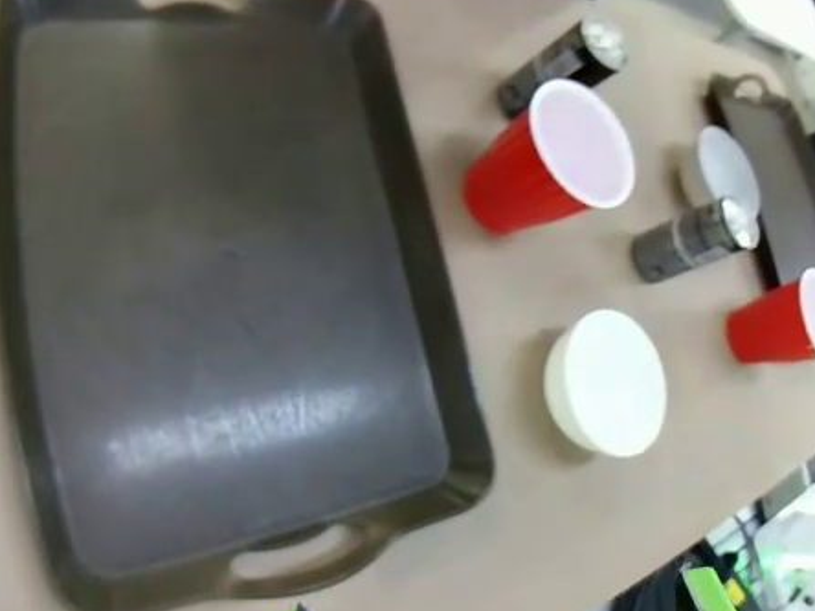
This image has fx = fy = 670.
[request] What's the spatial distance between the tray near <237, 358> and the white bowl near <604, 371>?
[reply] 0.288 m
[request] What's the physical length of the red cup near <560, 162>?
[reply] 0.130 m
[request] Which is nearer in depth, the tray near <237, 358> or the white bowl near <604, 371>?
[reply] the tray
